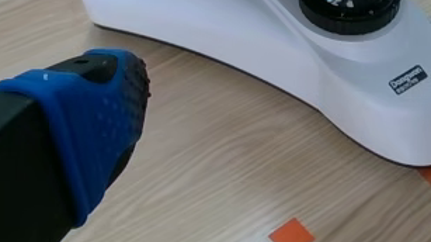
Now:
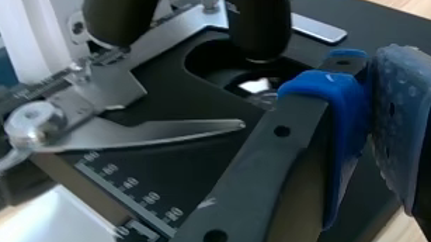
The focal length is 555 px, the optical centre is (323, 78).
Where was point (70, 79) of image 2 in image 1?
out of view
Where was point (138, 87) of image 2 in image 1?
out of view
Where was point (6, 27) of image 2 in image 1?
out of view
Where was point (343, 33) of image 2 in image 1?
out of view
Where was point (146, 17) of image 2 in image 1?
out of view
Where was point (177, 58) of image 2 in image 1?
out of view
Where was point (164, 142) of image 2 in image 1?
out of view
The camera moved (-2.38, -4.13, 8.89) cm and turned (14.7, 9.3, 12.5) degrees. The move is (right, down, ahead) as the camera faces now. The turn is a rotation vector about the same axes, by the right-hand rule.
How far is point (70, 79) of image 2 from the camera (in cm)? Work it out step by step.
Same point in image 1: out of view, so can't triangulate
Depth by eye ≈ 20.2 cm
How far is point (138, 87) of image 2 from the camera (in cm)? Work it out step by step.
Same point in image 1: out of view, so can't triangulate
Depth by eye ≈ 19.6 cm
